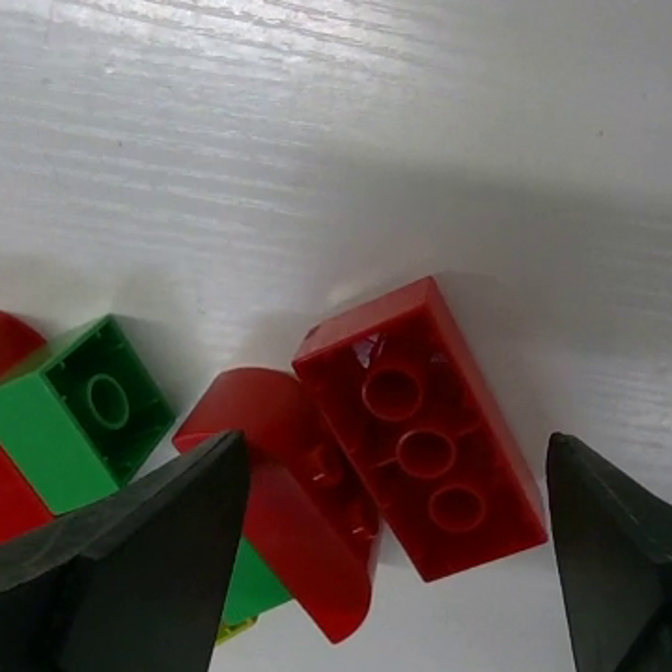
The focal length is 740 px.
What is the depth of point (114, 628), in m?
0.087
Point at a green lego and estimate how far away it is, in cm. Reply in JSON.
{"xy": [77, 417], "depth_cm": 15.5}
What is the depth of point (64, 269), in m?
0.169
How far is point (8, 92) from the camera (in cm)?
15.3
